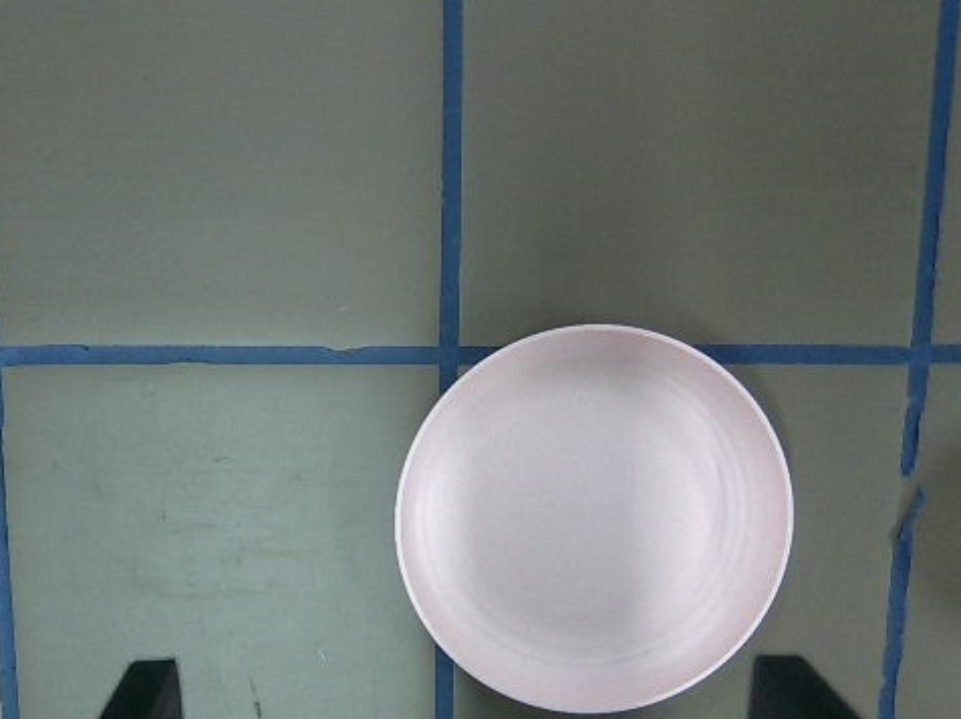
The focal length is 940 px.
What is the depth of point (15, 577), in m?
0.50
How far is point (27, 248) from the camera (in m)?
0.48
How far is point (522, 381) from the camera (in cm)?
46.8
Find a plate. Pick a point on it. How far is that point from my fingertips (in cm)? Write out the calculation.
Where the fingertips would meet: pixel (462, 682), depth ≈ 15.9 cm
Plate: pixel (595, 508), depth ≈ 48.5 cm
Forward = object depth - fingertip depth = 48.5 - 15.9 = 32.6 cm
Right of the fingertips ≈ 9.1 cm
Down from the fingertips ≈ -1.1 cm
Straight-line distance = sqrt(forward^2 + right^2 + down^2) = sqrt(32.6^2 + 9.1^2 + (-1.1)^2) = 33.9 cm
